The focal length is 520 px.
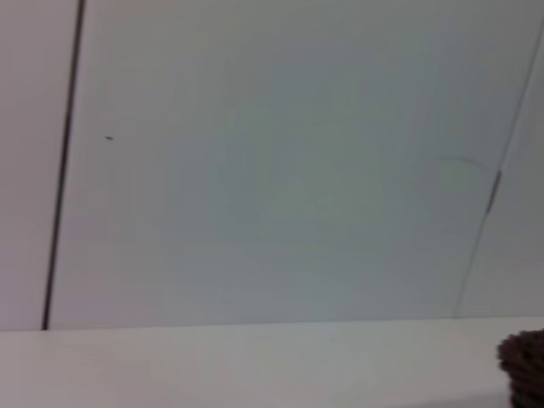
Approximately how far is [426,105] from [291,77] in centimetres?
16.0

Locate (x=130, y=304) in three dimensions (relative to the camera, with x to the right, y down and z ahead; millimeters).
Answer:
(-136, 99, 519)

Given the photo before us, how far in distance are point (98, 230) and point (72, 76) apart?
0.459 ft

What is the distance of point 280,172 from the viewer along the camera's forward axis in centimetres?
52.5

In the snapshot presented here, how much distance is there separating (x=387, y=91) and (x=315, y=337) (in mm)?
280

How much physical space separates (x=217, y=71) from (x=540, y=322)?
0.58m

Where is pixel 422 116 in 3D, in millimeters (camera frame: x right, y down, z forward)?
(169, -97, 561)

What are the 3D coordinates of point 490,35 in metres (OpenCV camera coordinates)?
(0.239, -0.183, 0.558)

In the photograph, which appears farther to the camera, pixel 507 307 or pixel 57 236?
pixel 507 307

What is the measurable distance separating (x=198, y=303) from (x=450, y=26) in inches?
15.26

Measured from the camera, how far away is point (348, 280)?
60.2cm

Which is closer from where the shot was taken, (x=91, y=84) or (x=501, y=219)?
(x=91, y=84)

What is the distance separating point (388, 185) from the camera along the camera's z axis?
57.5 cm

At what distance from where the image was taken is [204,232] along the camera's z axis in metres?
0.52

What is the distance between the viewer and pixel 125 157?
46.8 centimetres

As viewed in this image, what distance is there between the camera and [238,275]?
21.66 inches

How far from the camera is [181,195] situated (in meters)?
0.50

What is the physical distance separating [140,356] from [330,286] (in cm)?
22.3

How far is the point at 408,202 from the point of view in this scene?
23.33 inches

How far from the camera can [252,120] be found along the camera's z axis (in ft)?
1.63

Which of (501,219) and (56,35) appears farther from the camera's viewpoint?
(501,219)
